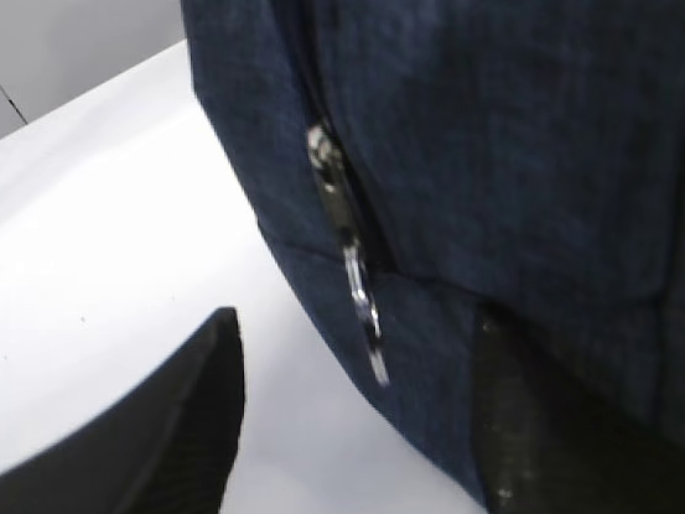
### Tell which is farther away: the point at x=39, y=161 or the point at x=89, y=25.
I think the point at x=89, y=25.

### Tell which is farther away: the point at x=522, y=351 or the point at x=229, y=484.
I think the point at x=229, y=484.

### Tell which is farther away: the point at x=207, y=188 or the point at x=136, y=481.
I think the point at x=207, y=188.

